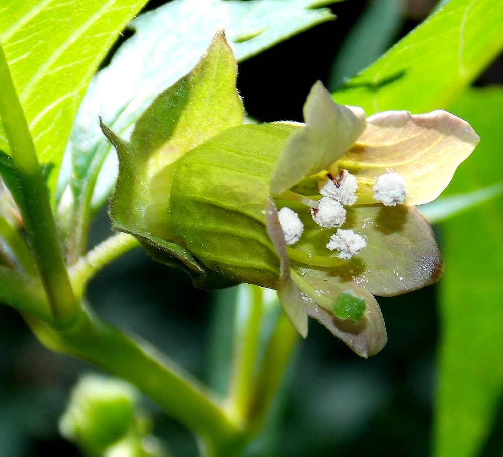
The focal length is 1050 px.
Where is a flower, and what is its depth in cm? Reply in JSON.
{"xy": [290, 197], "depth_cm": 8.8}
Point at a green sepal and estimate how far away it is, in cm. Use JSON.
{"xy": [162, 154], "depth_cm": 8.9}
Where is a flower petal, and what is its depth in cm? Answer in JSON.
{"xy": [411, 151], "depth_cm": 9.1}
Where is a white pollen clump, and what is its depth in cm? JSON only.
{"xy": [290, 225], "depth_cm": 8.6}
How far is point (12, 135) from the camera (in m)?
0.086
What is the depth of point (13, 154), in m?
0.086
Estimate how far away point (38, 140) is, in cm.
8.9
